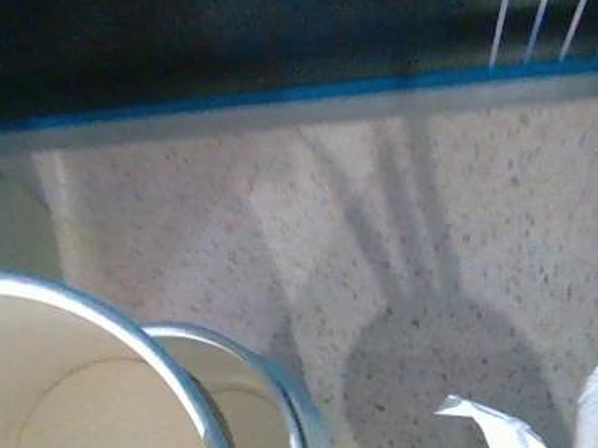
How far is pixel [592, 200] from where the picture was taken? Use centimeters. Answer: 34.1 centimeters
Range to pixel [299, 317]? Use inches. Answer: 13.5 inches
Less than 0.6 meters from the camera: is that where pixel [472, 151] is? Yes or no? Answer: yes
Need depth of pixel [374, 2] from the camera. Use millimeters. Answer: 337 millimeters
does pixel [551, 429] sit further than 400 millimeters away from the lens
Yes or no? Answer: no
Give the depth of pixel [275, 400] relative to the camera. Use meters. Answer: 0.191 meters
